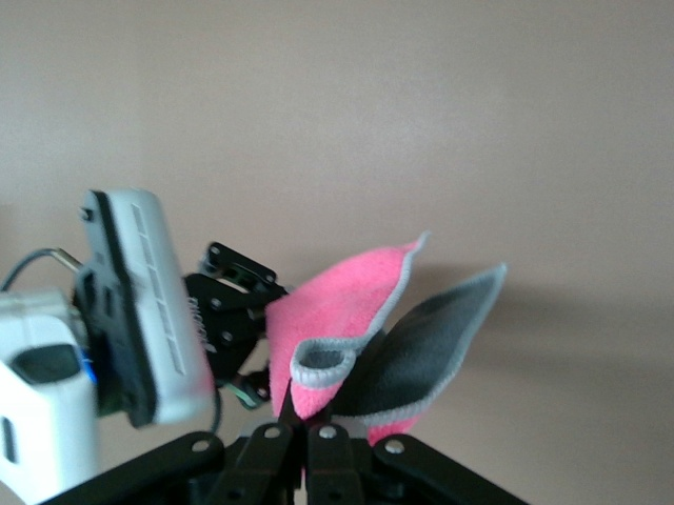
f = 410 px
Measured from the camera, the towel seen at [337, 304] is 19.1 centimetres away.
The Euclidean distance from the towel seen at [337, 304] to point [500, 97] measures 33.1 centimetres.
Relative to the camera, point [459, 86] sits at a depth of 42.2 centimetres.
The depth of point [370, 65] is 44.3 centimetres.
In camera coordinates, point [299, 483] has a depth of 12.7 centimetres.
